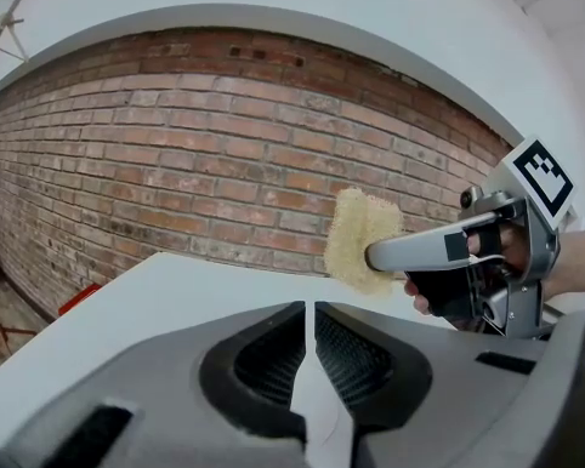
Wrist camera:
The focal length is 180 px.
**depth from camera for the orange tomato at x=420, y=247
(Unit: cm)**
I don't see an orange tomato.

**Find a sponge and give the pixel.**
x=361, y=240

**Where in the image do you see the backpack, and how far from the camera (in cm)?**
The camera can't see the backpack from here.

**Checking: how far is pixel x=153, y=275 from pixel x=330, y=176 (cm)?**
approx 52.8 cm

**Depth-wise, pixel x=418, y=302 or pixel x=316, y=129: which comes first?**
Looks like pixel x=418, y=302.

